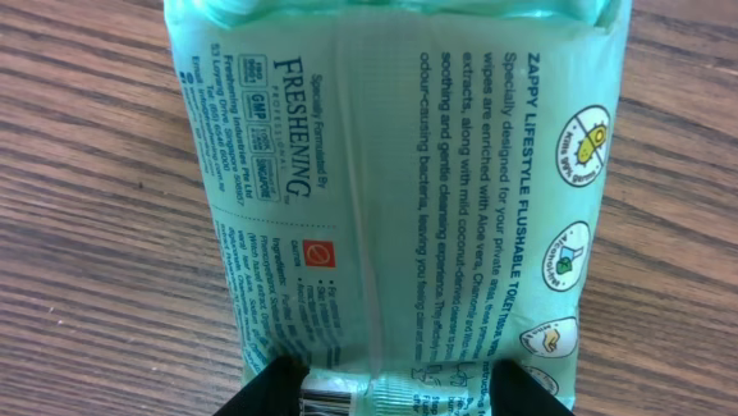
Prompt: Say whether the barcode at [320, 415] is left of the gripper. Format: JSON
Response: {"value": true}

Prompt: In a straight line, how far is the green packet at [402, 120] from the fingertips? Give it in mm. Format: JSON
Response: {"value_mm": 59}

